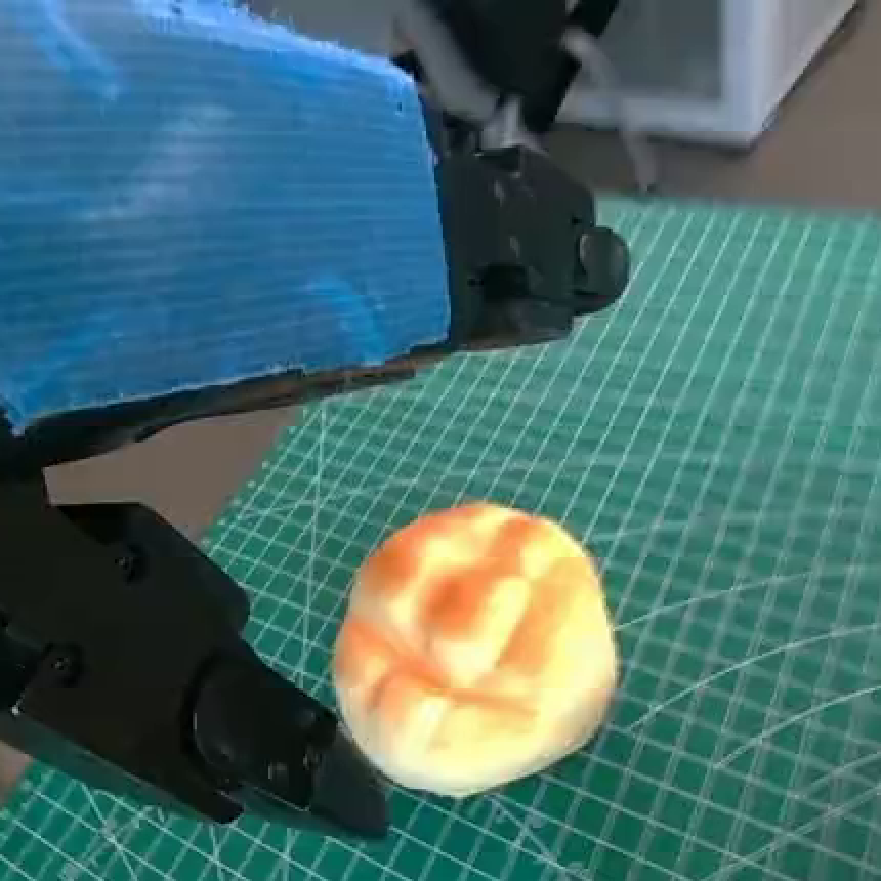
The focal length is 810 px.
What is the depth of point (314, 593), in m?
0.271
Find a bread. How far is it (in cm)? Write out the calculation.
Position in the image: (476, 666)
Endpoints: (334, 683), (608, 614)
Size in the image = sqrt((608 - 334)**2 + (683 - 614)**2) = 283 px
Actual size ~ 7.1 cm
Depth = focal length * actual size / size in the image = 810 * 7.1 / 283 = 20.3 cm
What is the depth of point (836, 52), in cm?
150.2
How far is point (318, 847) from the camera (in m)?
0.218
